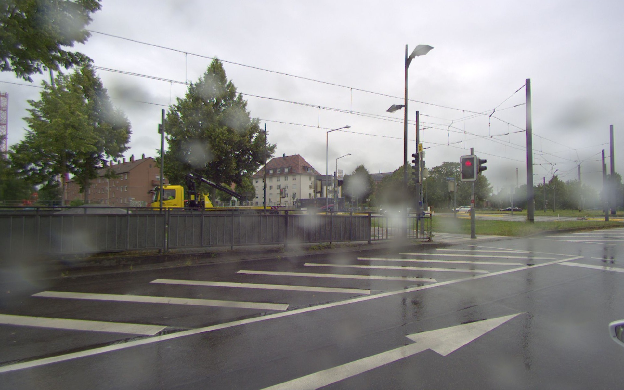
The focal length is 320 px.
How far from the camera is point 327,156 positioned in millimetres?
21032

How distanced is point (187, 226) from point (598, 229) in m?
17.6

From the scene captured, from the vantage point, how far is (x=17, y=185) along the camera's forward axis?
67.2 m

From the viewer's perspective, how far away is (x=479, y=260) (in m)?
7.71

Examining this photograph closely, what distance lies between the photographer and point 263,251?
308 inches

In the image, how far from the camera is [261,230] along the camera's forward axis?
26.4ft

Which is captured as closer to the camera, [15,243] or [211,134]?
[15,243]

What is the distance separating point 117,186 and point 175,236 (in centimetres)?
8566

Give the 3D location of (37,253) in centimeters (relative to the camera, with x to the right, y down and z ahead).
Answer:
(-500, 97, 578)

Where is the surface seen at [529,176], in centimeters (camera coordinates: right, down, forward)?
(1313, -120, 1956)

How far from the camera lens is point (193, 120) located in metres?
28.0

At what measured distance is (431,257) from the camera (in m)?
7.99

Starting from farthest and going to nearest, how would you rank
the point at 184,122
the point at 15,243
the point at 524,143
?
1. the point at 184,122
2. the point at 524,143
3. the point at 15,243

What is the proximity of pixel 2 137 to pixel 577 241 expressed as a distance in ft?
116

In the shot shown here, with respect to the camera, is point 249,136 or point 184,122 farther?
point 249,136

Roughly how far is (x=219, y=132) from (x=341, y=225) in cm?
2016

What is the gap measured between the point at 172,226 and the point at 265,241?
2.16m

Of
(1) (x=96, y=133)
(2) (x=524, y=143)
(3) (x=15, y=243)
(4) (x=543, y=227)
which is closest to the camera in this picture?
(3) (x=15, y=243)

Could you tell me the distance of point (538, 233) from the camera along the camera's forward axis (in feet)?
44.5

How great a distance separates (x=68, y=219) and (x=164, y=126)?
84.0 feet

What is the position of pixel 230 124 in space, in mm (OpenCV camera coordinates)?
(-7397, -6184, 28196)

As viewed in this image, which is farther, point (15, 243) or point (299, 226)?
point (299, 226)

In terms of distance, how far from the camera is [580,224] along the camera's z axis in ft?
52.9
